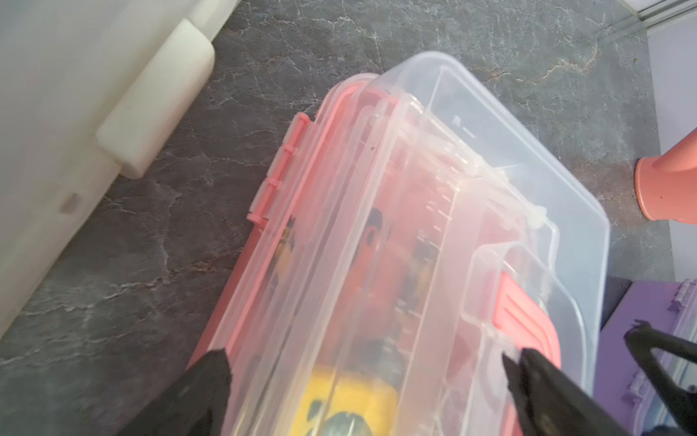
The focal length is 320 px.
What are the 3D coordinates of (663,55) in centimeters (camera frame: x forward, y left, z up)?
(53.9, -58.2, 28.1)

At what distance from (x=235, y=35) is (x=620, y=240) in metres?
0.526

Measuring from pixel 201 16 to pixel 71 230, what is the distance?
0.257 ft

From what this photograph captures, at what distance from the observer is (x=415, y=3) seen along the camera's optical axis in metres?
0.265

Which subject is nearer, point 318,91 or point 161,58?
point 161,58

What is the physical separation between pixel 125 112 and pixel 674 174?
61.7cm

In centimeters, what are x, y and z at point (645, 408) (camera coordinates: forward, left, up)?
(27.9, -25.8, -15.4)

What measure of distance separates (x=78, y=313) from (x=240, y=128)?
0.115 meters

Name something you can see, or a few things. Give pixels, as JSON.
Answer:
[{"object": "purple toolbox", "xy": [635, 312]}, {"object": "white toolbox", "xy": [29, 79]}]

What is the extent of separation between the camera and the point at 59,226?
98 millimetres

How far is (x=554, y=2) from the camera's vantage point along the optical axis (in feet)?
1.250

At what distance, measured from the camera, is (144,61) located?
0.328 feet

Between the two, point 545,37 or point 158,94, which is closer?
point 158,94

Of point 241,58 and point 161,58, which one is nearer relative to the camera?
point 161,58

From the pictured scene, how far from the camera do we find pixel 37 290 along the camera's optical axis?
152 millimetres

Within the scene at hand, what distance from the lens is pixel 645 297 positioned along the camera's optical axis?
1.297ft

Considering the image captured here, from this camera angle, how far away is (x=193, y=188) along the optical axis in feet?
0.595

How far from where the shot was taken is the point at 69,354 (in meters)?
0.157
